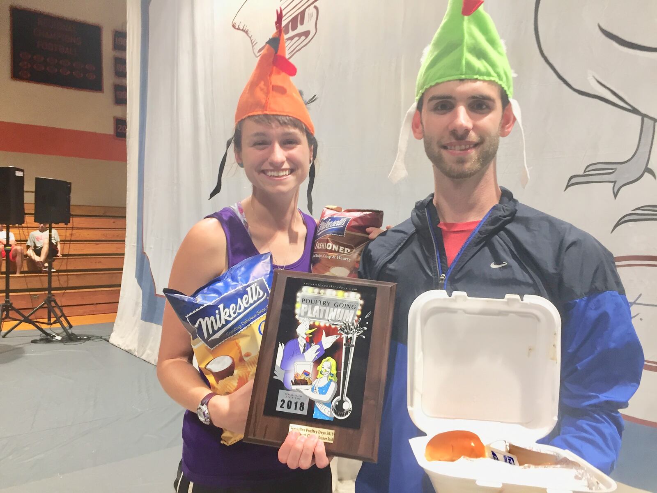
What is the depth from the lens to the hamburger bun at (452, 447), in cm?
58.3
